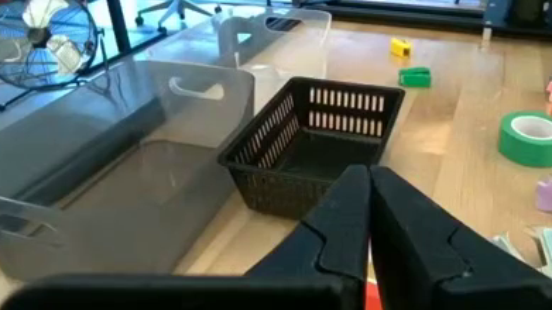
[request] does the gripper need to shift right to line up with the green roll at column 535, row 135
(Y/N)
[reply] Y
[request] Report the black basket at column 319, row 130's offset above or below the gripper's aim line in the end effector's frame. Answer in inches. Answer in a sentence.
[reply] The up/down move of the end effector in its own frame that lines it up with the black basket at column 319, row 130 is 4.9in down.
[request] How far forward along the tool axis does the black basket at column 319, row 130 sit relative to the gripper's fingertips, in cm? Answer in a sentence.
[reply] The black basket at column 319, row 130 lies ahead of the gripper tips, along the gripper axis, by 33.0cm.
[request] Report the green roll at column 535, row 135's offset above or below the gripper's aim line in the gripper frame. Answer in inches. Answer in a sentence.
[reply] The gripper's vertical error to the green roll at column 535, row 135, expressed in its own frame, is 4.5in down.
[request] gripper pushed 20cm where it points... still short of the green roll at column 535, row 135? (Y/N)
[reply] Y
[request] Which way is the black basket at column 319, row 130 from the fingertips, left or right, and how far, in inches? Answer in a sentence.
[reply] Measured sideways from the fingers, the position of the black basket at column 319, row 130 is 0.5in left.
